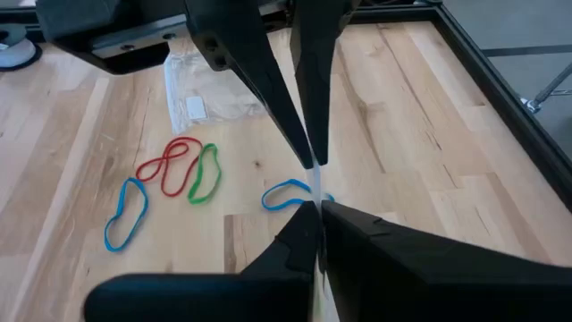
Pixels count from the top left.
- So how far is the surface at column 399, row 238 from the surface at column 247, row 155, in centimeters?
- 28.1 cm
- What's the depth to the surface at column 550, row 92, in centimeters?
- 114.3 cm
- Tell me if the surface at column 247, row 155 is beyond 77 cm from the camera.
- no
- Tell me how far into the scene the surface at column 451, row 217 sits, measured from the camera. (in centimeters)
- 29.5 cm
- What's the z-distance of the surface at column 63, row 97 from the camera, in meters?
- 0.384 m
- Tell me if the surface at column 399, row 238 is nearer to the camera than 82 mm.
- yes
